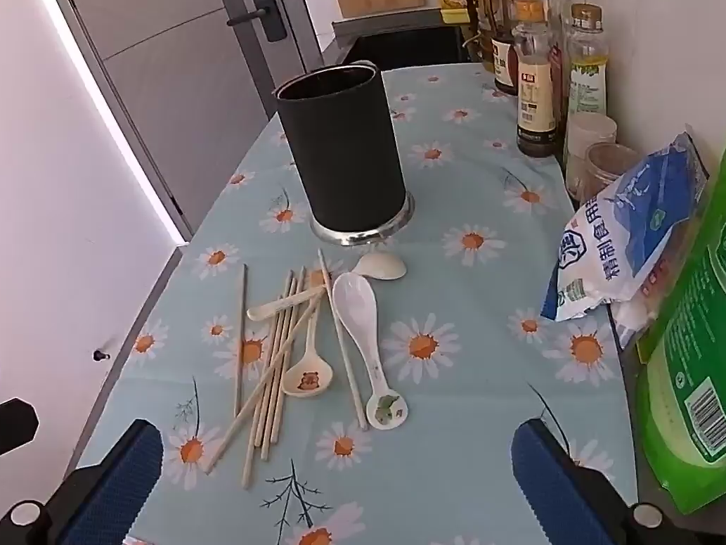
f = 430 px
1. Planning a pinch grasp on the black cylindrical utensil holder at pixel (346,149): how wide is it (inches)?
Approximately 4.1 in.
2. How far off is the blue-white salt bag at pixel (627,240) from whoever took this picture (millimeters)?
Close to 279 mm.
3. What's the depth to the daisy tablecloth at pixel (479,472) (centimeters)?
Roughly 26.6 cm.
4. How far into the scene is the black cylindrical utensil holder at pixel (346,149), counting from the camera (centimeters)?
38.3 cm or so.
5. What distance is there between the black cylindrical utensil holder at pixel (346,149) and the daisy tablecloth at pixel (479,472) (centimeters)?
I'd say 29.6 cm.
